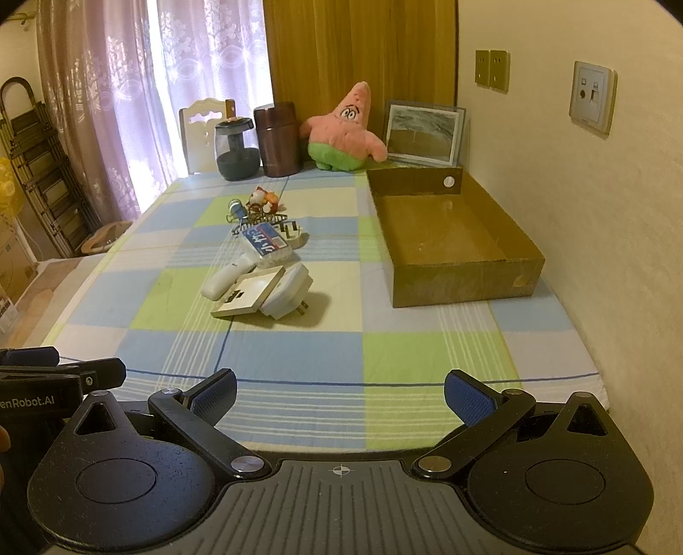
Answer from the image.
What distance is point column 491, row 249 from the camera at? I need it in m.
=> Maybe 0.489 m.
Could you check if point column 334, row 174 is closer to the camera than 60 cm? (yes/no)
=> no
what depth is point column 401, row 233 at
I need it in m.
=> It's 0.538 m away.
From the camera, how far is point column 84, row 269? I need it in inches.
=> It's 41.0 in away.
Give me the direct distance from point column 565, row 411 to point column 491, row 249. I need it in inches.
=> Best guess: 18.7 in.
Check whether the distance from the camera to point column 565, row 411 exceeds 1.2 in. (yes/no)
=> yes
